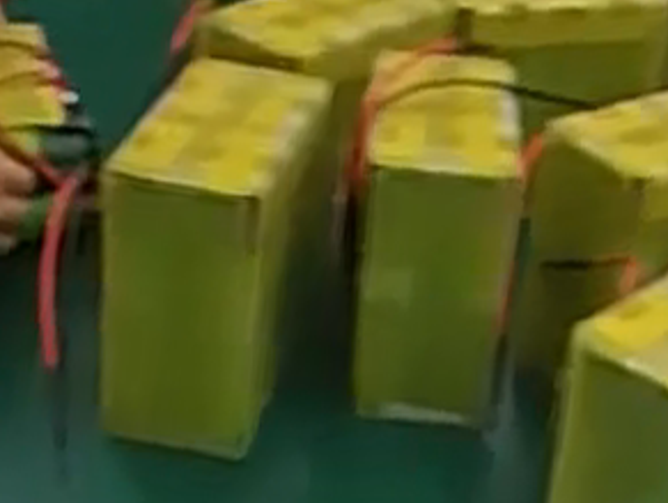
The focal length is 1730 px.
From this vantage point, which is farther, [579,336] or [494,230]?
[494,230]

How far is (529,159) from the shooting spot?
83.6 cm

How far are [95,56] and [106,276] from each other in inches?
16.69

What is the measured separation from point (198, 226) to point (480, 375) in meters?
0.17

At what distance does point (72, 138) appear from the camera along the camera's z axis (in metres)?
0.96

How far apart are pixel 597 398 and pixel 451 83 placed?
250 millimetres

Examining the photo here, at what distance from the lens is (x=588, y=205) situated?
2.721ft

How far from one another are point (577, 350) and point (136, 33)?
614mm

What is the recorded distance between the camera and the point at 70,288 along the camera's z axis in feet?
2.76

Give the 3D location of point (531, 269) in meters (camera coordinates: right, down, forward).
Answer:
(0.099, 0.009, 0.864)

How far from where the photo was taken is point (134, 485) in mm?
800

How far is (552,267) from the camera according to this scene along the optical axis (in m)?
0.86

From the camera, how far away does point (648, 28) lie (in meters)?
1.04

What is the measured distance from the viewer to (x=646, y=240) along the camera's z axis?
83.8cm

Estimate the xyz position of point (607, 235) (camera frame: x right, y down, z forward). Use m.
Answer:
(0.134, -0.008, 0.838)

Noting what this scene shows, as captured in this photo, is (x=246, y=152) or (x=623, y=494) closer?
(x=623, y=494)

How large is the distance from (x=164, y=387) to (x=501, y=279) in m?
0.17

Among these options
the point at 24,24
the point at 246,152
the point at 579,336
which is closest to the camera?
the point at 579,336

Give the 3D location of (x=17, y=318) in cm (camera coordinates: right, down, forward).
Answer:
(-16.3, 3.5, 90.7)

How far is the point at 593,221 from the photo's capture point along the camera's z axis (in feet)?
2.74

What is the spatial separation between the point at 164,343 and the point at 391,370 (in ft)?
0.38

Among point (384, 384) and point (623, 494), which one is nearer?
point (623, 494)

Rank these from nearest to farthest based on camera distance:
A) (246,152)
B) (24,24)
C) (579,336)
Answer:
(579,336) → (246,152) → (24,24)
